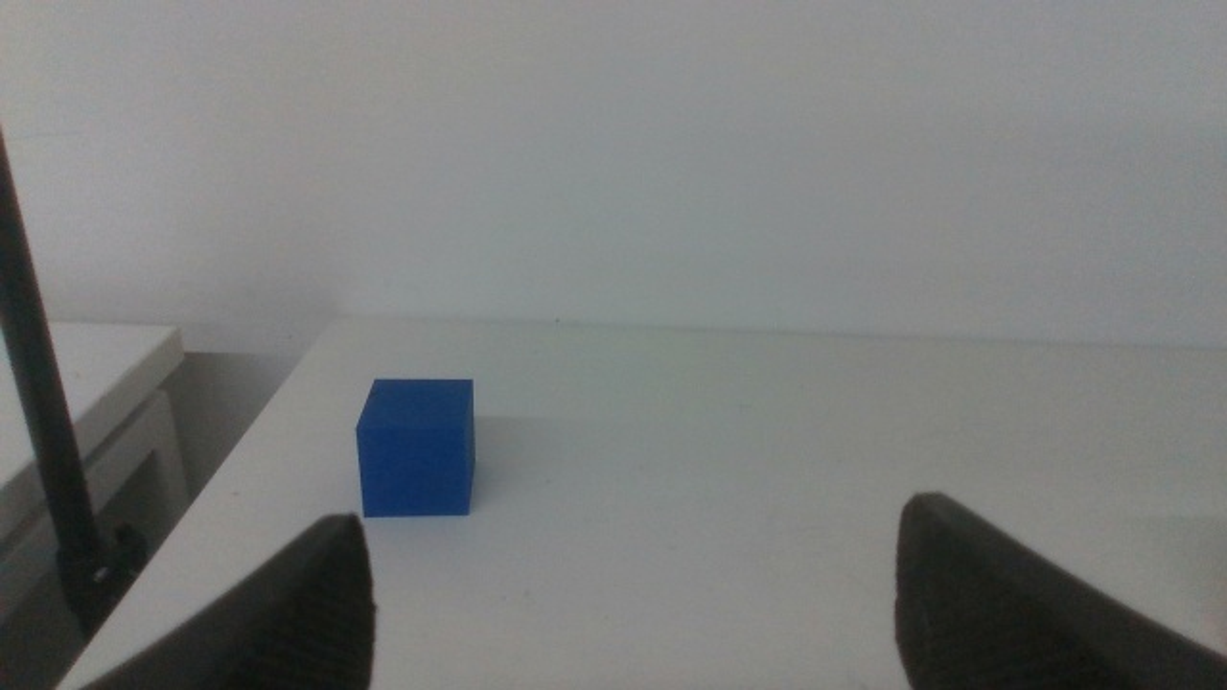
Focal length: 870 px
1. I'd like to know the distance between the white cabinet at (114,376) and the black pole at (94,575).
~15.5 cm
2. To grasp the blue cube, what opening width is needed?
The blue cube: about 5.5 cm.
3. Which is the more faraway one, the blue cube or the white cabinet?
The white cabinet is deeper.
